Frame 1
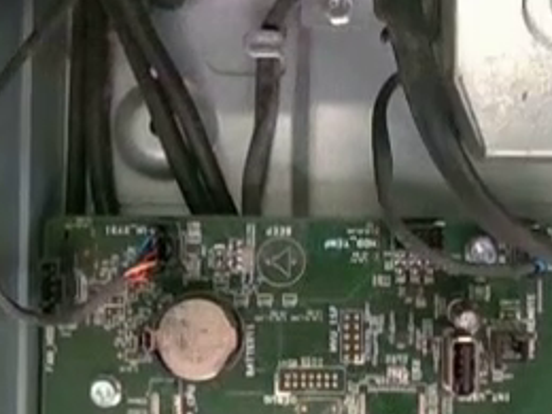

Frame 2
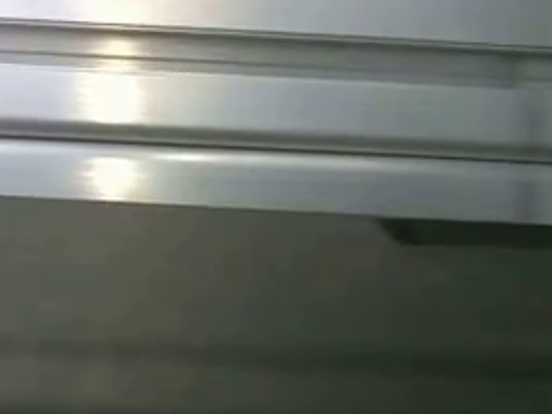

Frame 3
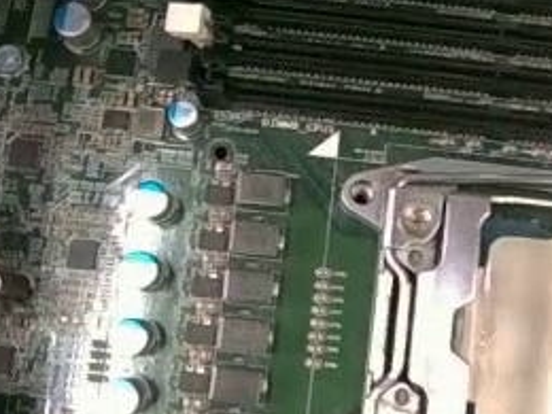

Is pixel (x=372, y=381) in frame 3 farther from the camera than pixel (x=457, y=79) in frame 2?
No.
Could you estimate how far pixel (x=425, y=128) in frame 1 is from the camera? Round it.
Approximately 0.15 m.
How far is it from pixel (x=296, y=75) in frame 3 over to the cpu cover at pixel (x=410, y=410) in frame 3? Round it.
Approximately 0.08 m.
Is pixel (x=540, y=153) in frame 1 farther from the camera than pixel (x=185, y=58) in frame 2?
No.
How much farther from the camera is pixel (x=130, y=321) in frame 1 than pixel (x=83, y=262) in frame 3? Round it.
0.03 m.
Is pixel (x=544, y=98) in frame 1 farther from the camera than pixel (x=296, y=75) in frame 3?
No.
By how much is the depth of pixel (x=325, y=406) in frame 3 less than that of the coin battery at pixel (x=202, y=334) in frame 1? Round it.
0.03 m.
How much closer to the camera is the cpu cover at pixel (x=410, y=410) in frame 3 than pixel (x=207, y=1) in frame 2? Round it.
0.03 m.
